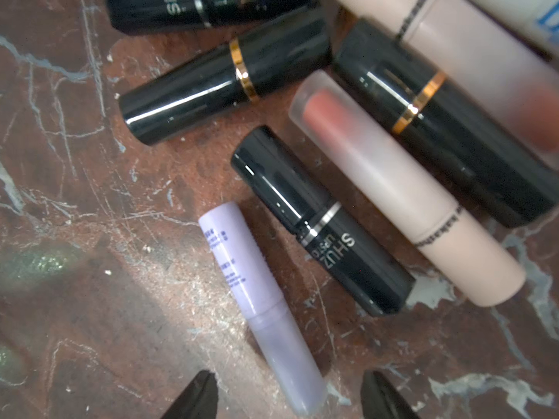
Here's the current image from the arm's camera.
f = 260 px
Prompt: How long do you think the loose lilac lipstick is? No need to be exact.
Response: Probably 8 centimetres.

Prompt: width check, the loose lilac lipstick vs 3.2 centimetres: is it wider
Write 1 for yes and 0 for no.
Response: 0

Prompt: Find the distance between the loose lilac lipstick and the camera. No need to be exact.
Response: The depth is 10 centimetres.

